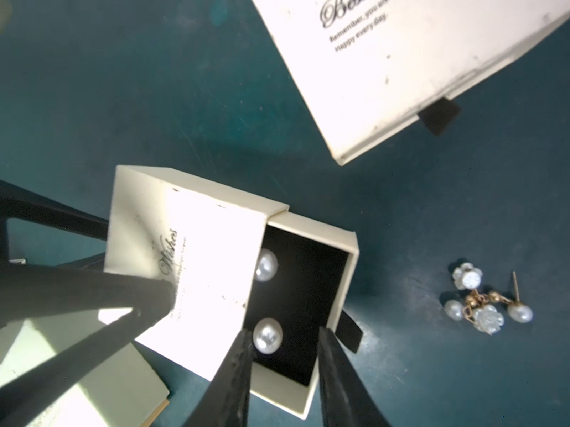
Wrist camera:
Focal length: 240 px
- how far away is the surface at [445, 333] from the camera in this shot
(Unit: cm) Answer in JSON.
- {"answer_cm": 12.0}
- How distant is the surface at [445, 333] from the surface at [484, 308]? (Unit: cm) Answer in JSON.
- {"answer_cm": 2.0}
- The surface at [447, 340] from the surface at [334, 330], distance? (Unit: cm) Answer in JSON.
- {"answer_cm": 6.2}
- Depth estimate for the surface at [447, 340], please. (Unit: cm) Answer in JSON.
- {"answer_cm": 12.0}
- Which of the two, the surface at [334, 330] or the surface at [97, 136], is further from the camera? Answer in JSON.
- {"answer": "surface at [97, 136]"}
